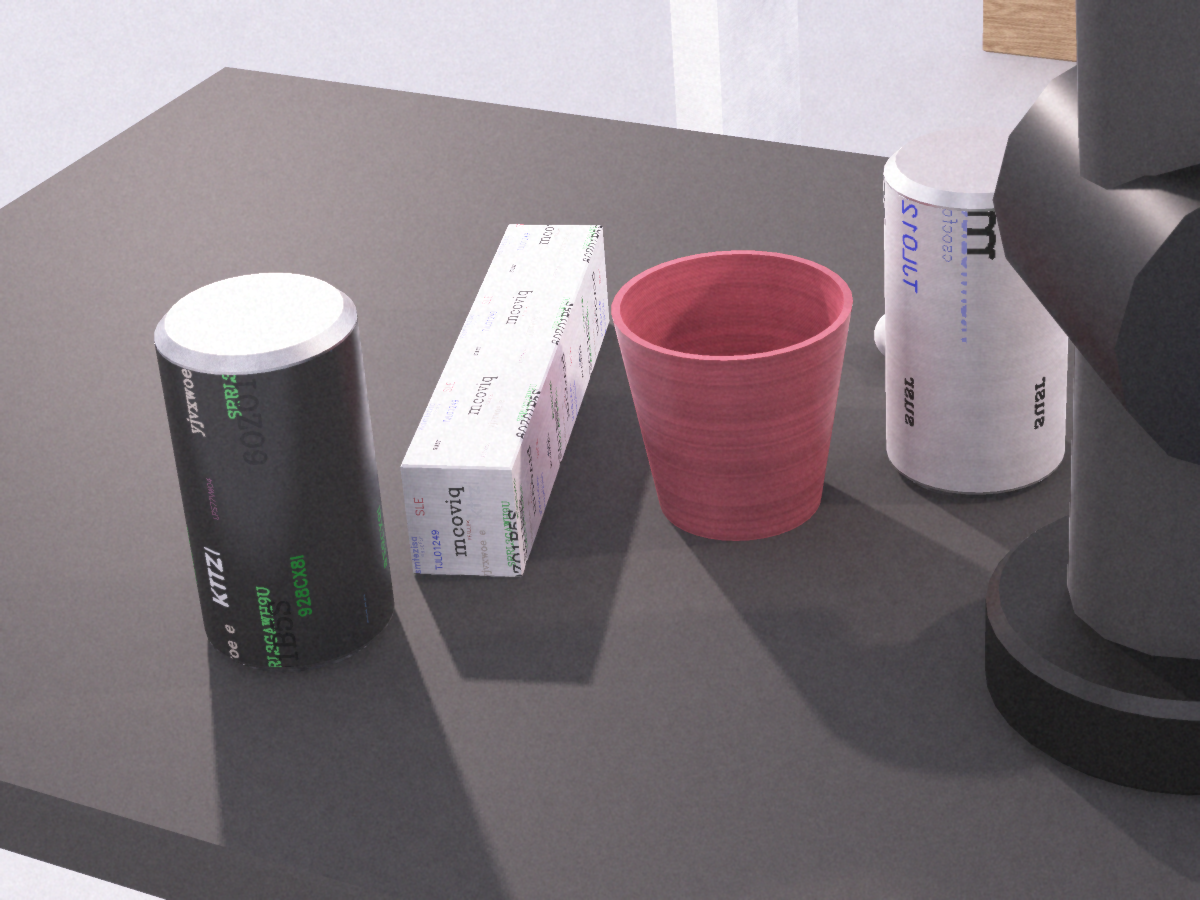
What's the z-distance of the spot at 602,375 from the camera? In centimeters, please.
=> It's about 101.8 centimetres away.
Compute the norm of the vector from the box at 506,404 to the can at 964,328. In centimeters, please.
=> It's about 16.6 centimetres.
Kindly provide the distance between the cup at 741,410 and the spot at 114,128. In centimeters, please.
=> Around 283.0 centimetres, point to point.
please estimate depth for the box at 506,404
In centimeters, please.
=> The depth is 90.7 centimetres.
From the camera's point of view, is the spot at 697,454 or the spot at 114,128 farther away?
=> That's the spot at 114,128.
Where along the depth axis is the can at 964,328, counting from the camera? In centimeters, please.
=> Roughly 87.8 centimetres.
